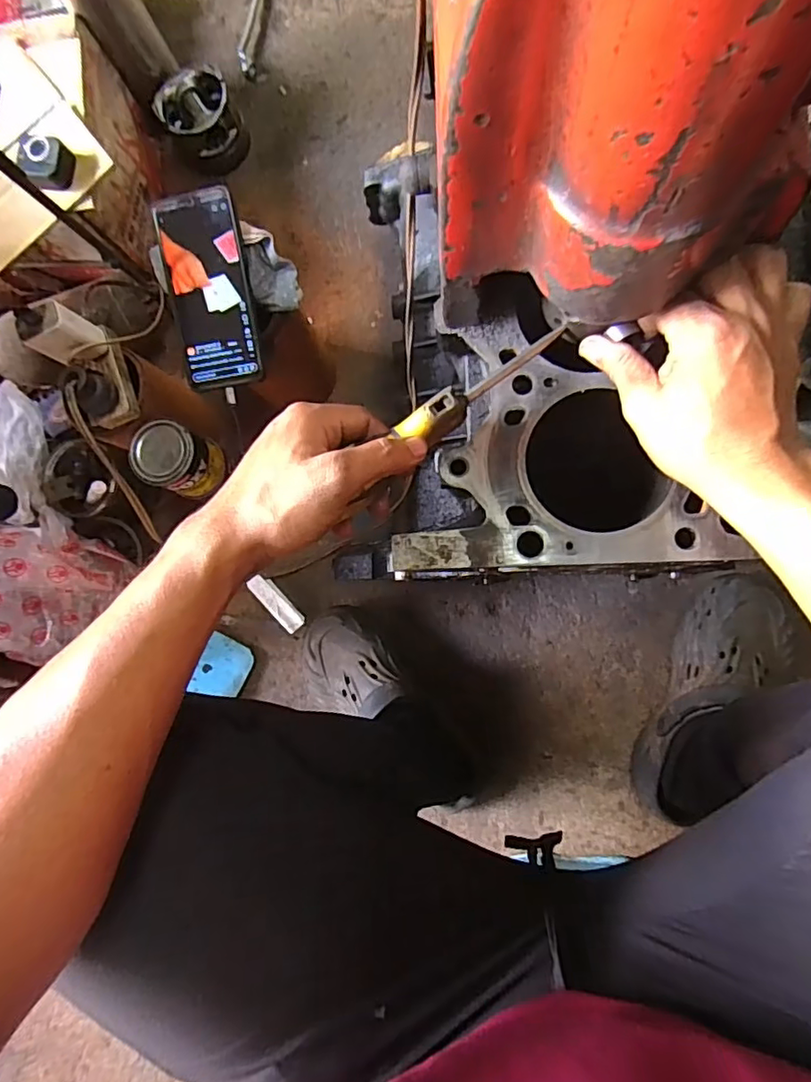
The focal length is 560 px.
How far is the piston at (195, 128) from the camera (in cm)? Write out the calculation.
Opposite edges: (177, 72), (228, 174)
Physical size across the line of sight ~ 14.9 cm
Apparent size = sqrt((228 - 177)**2 + (174 - 72)**2) = 114 px
Depth = focal length * physical size / apparent size = 560 * 14.9 / 114 = 73.2 cm
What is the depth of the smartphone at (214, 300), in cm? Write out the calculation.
Opposite edges: (189, 191), (228, 387)
Physical size across the line of sight ~ 18.4 cm
Apparent size = sqrt((228 - 189)**2 + (387 - 191)**2) = 200 px
Depth = focal length * physical size / apparent size = 560 * 18.4 / 200 = 51.5 cm
